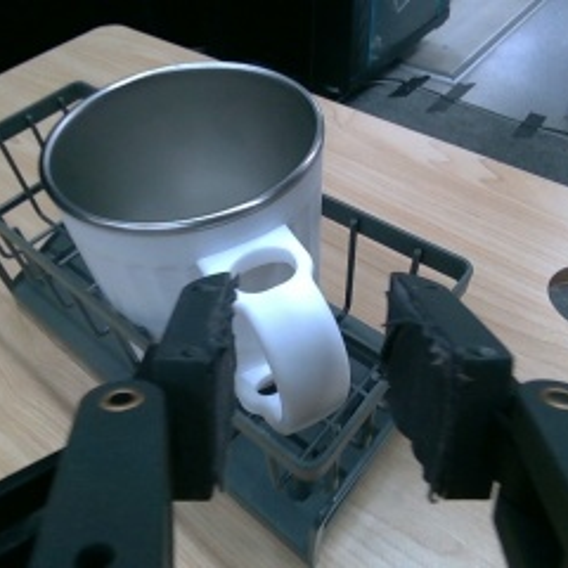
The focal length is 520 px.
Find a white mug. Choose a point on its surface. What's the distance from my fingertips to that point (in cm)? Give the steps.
Where the fingertips would meet: at (309, 313), depth ~ 11.2 cm
White mug: at (181, 162), depth ~ 18.7 cm
Ahead = object depth - fingertip depth = 18.7 - 11.2 = 7.5 cm
Right of the fingertips ~ -4.1 cm
Down from the fingertips ~ -5.1 cm
Total distance = sqrt(ahead**2 + right**2 + down**2) = sqrt(7.5**2 + (-4.1)**2 + (-5.1)**2) = 10.0 cm
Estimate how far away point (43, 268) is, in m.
0.20
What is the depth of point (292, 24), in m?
1.40
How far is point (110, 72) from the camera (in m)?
0.49
